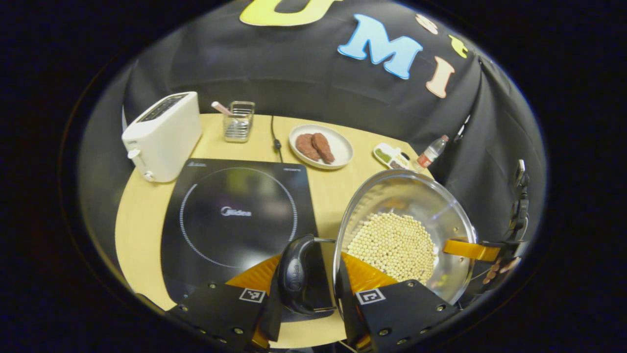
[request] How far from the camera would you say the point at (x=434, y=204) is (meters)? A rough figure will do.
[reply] I'd estimate 0.22 m.
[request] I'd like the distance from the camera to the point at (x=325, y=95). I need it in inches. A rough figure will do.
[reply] 17 in, roughly.
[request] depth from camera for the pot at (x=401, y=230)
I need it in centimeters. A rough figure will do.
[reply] Somewhere near 21 cm.
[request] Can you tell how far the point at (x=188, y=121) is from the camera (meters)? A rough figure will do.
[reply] The depth is 0.24 m.
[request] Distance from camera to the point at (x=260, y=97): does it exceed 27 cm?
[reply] Yes
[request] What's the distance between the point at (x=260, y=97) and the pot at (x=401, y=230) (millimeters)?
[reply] It comes to 509 mm.
